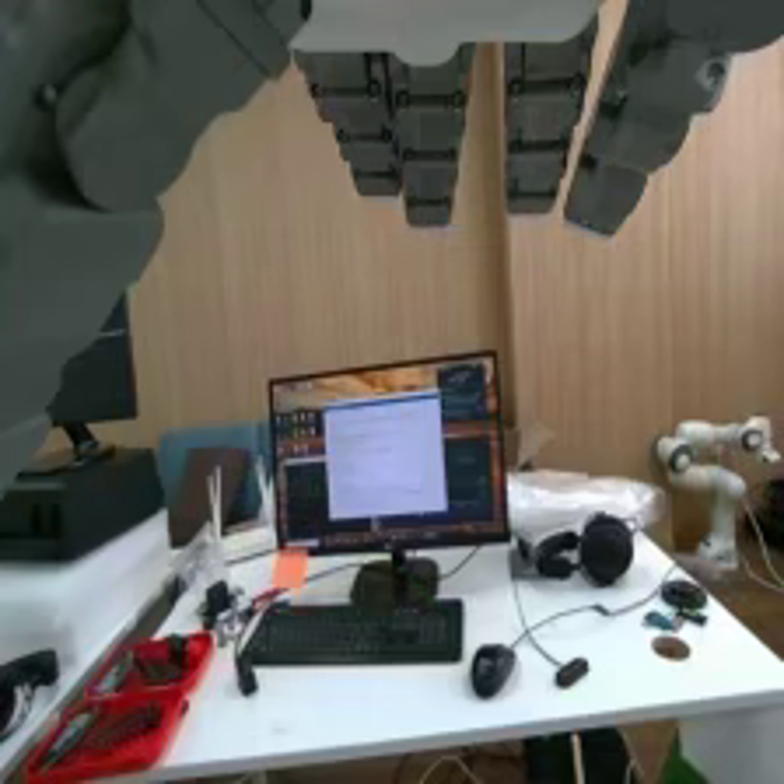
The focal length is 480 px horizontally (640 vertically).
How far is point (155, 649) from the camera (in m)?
0.956
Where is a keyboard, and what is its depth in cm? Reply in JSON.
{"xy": [285, 635], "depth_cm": 97.5}
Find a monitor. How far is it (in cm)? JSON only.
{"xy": [386, 460], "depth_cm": 108.1}
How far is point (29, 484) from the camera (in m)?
1.043
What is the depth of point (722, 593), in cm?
235.0
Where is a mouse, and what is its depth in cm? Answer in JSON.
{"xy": [495, 666], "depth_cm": 78.8}
